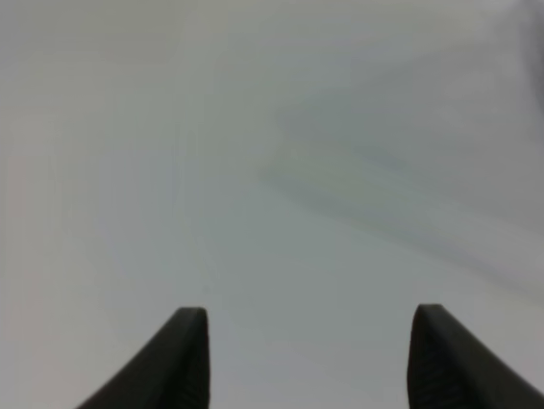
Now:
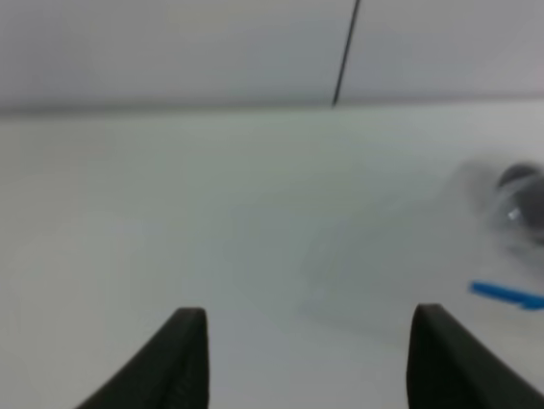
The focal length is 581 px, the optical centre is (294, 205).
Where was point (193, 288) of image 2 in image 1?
[92, 143]
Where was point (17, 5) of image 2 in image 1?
out of view
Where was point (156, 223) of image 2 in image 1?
[30, 18]
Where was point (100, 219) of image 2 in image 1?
out of view
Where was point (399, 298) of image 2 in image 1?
[426, 193]
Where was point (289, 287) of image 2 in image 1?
[257, 158]
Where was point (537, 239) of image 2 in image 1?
out of view
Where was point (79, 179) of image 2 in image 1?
out of view
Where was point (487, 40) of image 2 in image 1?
out of view
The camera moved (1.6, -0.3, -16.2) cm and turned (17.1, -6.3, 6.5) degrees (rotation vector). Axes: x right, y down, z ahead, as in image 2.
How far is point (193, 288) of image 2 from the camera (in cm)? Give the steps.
In image 1: (92, 143)
Lens distortion: small
Corrected for the turn = (92, 143) rotated by (-17.1, 6.3, -6.5) degrees = (163, 337)
Shift in y = 337 − 288 = 49 px
Pixels from centre = 337 − 205 = 132 px
Depth = (focal length × move down − pixels from centre × move ahead) / shift = (581 × (-0.3) − 132 × (-16.2)) / 49 = (-174.3 − (-2138.4)) / 49 = 1964.1 / 49 = 40.1 cm
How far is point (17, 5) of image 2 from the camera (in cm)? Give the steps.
In image 1: out of view, so can't triangulate
Estimated depth ≈ 44.0 cm
